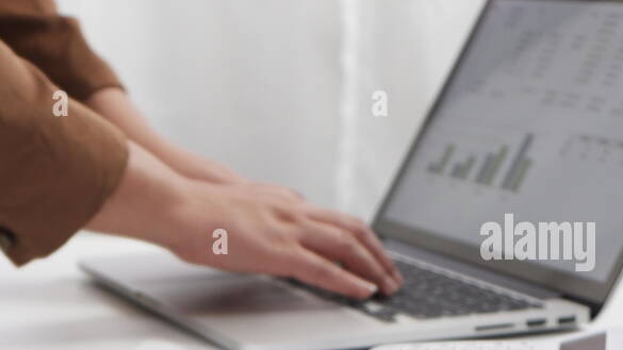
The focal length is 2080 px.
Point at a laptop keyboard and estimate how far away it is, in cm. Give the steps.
Position in the image: (430, 295)
Edge pixels: (289, 281), (538, 303)
Size in pixels = √((538 - 289)² + (303 - 281)²) = 250 px
True size ≈ 14.0 cm
Distance = focal length × true size / size in pixels = 2080 × 14.0 / 250 = 116.5 cm
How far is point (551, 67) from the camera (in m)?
1.220
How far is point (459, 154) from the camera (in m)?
1.272
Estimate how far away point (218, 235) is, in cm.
119.5
